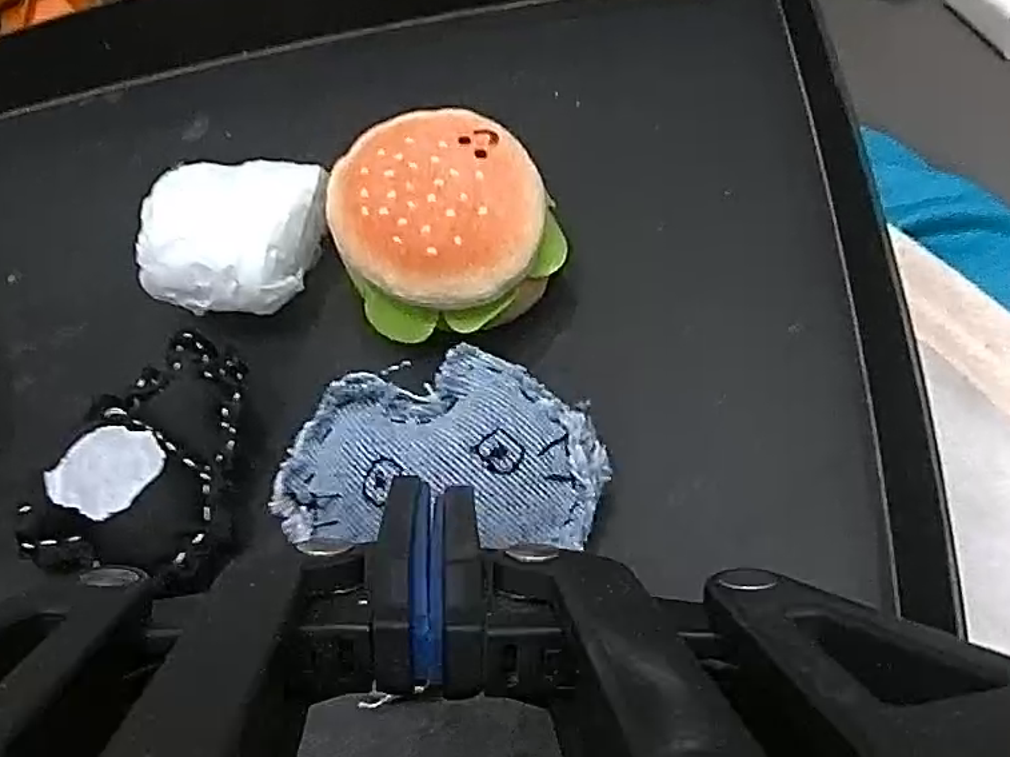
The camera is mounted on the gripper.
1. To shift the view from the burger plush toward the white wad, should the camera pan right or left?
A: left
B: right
A
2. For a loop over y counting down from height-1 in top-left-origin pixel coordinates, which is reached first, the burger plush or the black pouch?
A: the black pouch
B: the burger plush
A
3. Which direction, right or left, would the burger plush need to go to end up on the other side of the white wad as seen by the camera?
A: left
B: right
A
